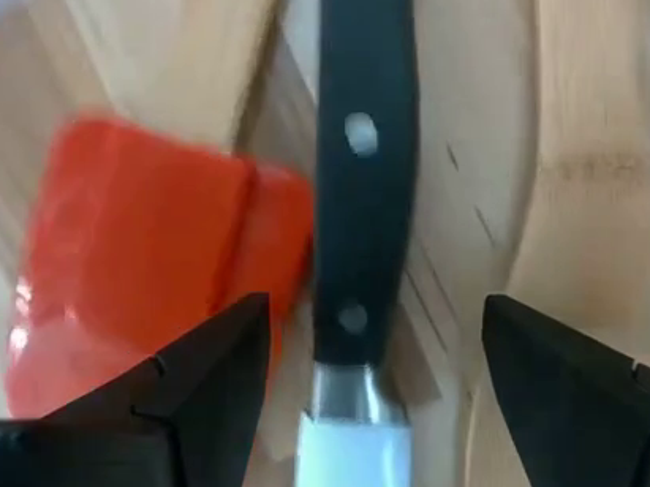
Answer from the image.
- horizontal and vertical TCP correction for the red spatula at pixel column 143, row 291: Left by 0.052 m, up by 0.007 m.
- TCP centering move for the black-handled steel knife at pixel column 361, row 187: Left by 0.005 m, up by 0.027 m.
- approach-axis distance from the fingertips to the black-handled steel knife at pixel column 361, row 187: 0.014 m.
